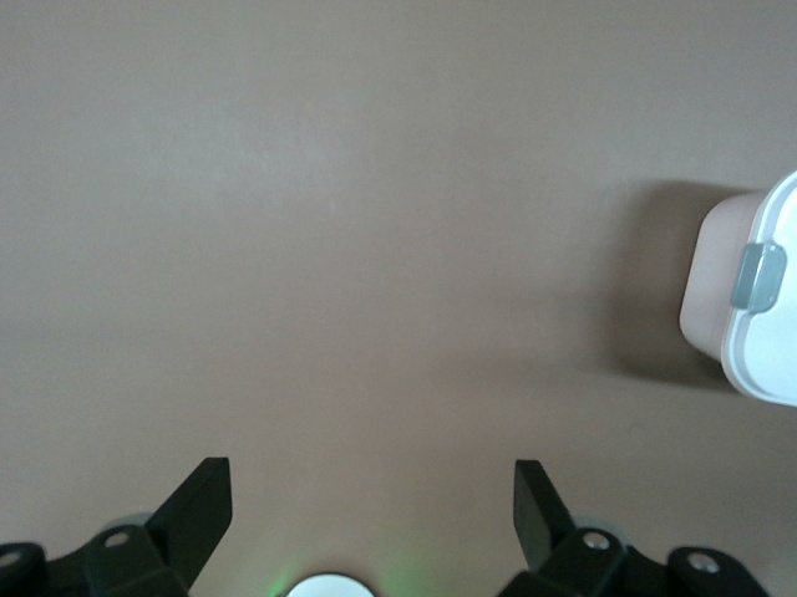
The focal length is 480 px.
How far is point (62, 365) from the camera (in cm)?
64.4
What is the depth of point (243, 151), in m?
0.59
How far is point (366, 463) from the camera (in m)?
0.67
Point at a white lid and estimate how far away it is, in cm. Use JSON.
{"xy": [760, 347], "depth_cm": 47.4}
